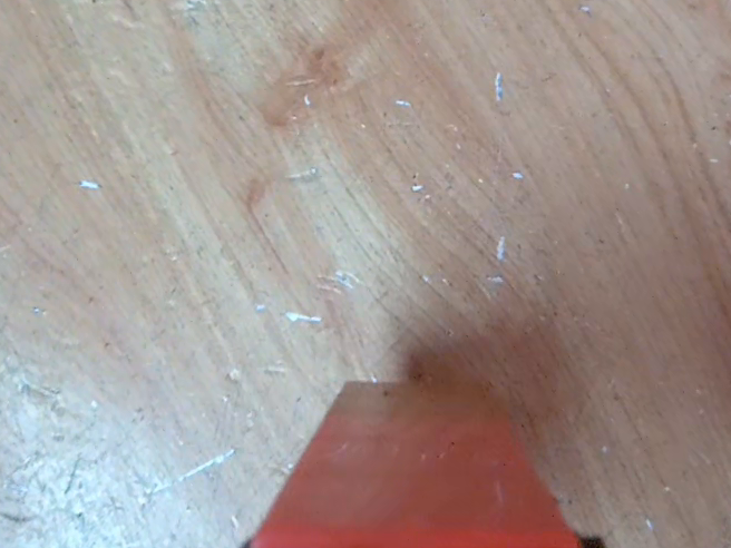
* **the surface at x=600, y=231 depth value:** 0.19 m
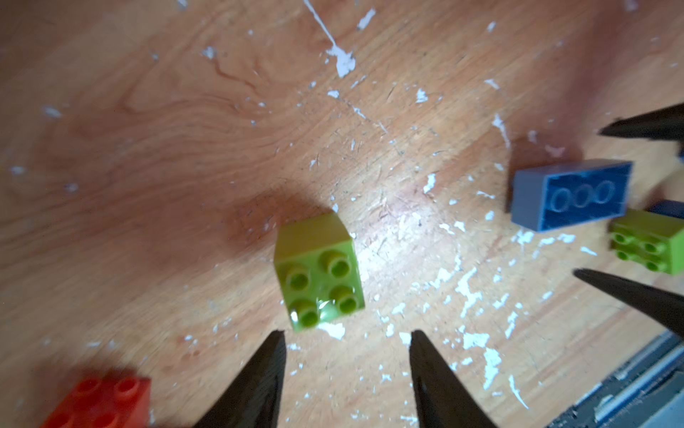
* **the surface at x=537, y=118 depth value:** 0.15 m
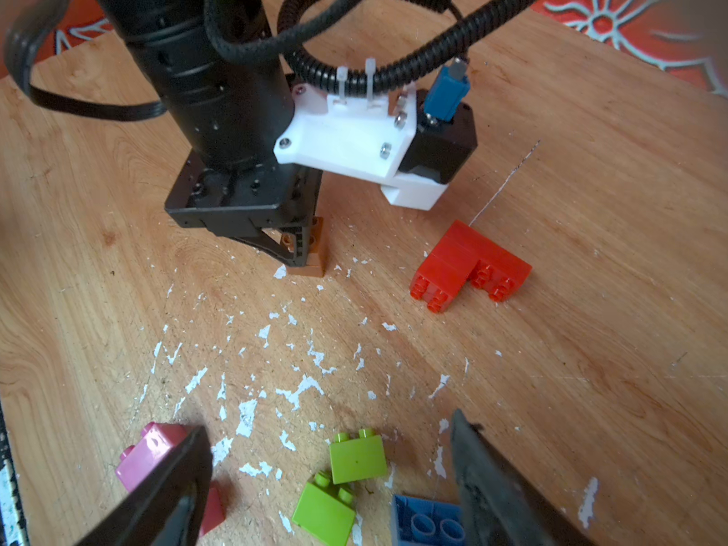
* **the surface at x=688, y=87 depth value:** 0.38 m
